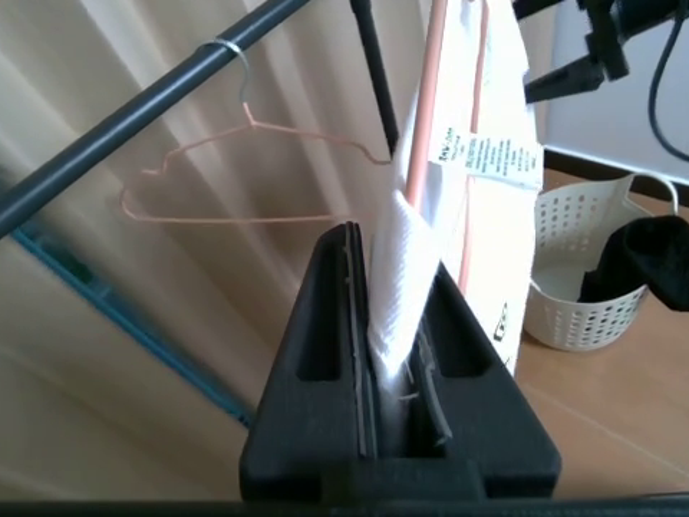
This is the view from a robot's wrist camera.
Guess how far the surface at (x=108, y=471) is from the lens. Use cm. about 76 cm
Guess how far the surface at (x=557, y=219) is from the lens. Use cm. about 135 cm
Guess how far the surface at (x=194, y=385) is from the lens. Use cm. about 83 cm
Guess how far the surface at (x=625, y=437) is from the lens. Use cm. about 119 cm
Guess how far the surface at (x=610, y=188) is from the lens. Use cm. about 127 cm
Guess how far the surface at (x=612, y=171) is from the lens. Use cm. about 167 cm
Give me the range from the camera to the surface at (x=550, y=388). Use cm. about 132 cm
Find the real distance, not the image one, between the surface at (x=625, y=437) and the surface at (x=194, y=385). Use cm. about 107 cm
